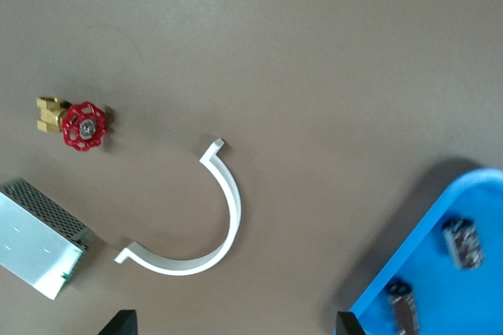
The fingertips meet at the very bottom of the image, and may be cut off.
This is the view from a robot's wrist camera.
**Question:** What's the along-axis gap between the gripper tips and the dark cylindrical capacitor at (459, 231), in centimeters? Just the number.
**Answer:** 16.4

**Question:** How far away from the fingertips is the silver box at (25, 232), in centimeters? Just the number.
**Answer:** 35.4

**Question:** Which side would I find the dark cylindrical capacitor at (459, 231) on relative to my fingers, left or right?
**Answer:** right

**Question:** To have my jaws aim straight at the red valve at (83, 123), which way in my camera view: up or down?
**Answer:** up

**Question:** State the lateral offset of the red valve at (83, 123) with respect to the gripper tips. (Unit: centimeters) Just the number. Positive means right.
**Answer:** -16.7

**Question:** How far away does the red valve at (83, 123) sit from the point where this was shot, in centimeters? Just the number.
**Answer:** 34.0

